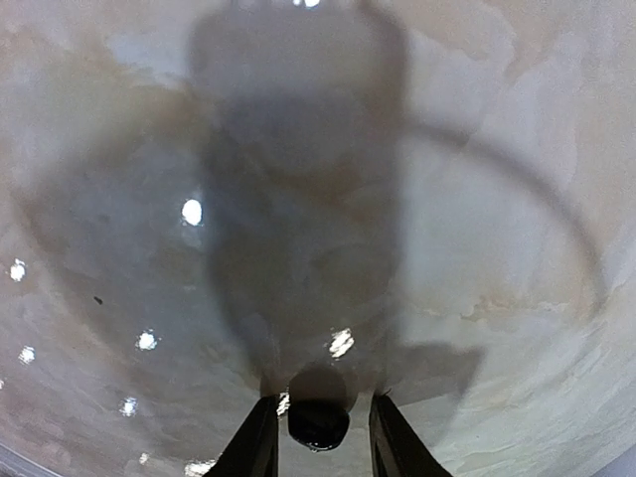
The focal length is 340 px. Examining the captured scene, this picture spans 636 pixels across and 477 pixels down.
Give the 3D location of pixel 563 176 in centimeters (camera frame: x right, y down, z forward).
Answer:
(5.4, -1.4, 6.1)

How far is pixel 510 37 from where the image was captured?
4.7 cm

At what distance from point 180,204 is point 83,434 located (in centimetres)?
13.6

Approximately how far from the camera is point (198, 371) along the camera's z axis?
0.084m

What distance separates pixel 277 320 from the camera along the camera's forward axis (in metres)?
0.076

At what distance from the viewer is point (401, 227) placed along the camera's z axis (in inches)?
2.57

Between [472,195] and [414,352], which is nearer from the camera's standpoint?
[472,195]

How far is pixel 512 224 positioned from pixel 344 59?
49 mm

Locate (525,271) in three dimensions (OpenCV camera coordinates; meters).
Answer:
(0.051, 0.009, 0.073)

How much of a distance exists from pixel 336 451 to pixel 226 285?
0.289 feet

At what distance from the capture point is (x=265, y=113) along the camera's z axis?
0.175ft

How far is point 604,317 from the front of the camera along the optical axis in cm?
8.7

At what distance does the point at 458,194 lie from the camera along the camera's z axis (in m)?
0.062

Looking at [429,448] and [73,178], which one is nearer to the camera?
[73,178]

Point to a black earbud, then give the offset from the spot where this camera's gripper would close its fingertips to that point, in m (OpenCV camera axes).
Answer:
(318, 426), offset (-0.001, 0.002, -0.005)

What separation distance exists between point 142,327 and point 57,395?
7.1 centimetres

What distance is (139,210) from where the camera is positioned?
6.0 cm
